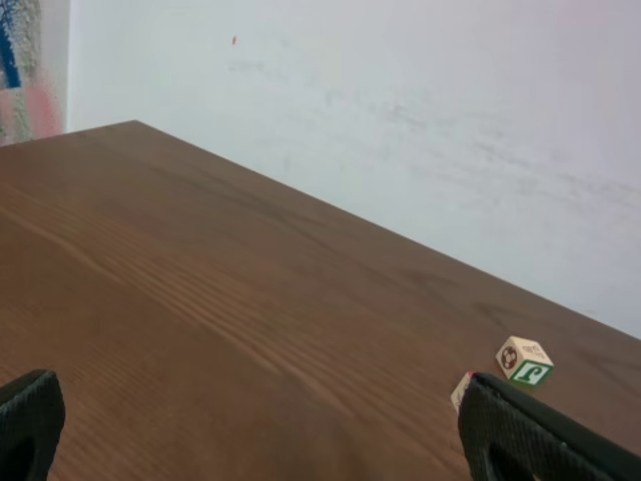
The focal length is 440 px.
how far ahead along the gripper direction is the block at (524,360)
About 22.9 centimetres
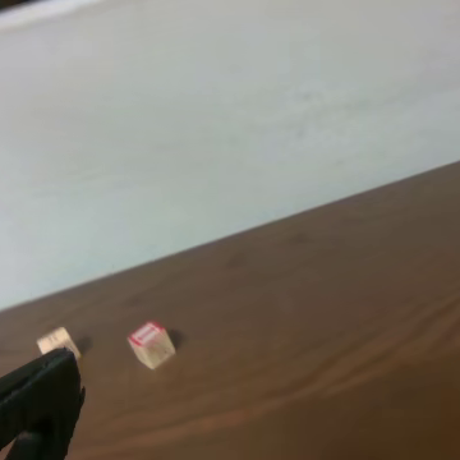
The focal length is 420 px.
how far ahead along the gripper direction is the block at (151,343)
About 24.7 centimetres
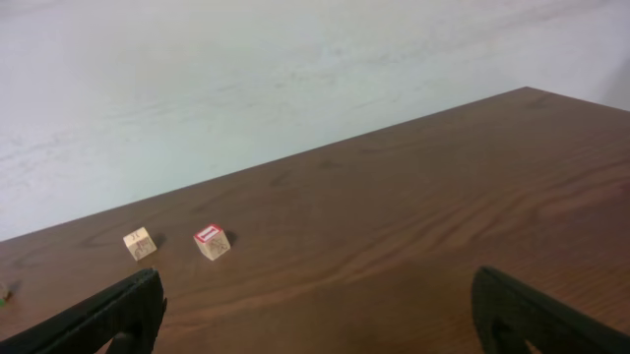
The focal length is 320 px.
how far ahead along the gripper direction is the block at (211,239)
About 25.6 centimetres
